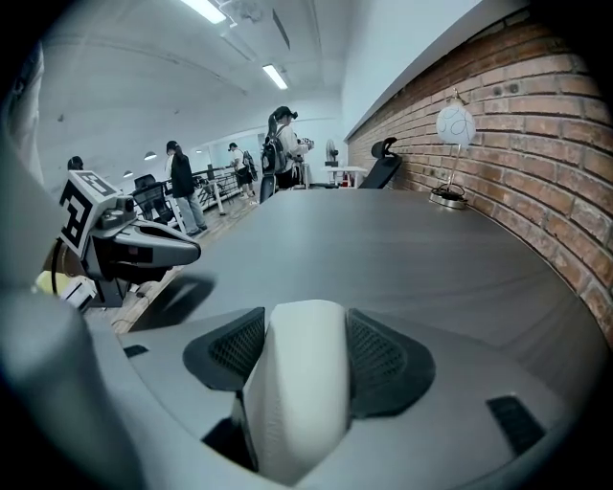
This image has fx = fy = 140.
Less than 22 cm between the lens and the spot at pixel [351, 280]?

Yes

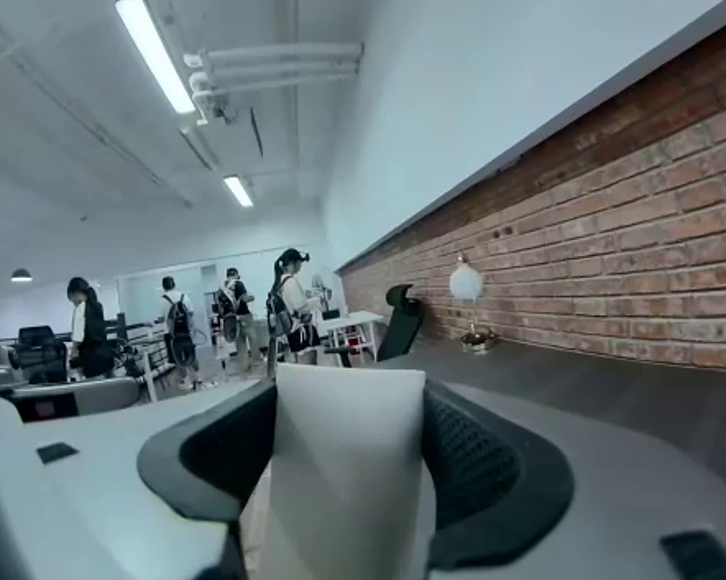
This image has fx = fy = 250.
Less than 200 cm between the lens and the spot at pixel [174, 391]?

No

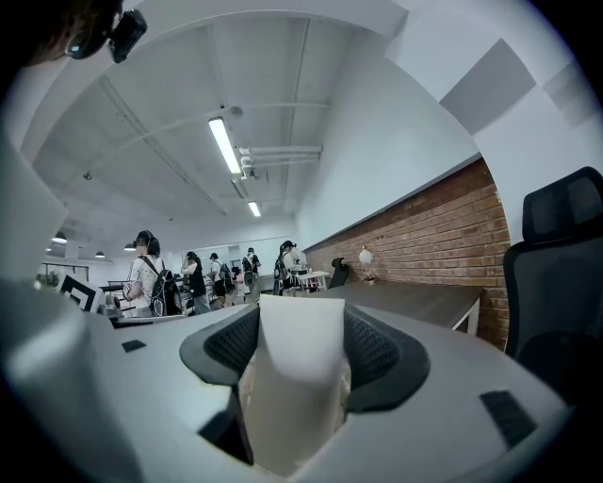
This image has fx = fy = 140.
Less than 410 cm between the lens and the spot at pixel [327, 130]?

Yes

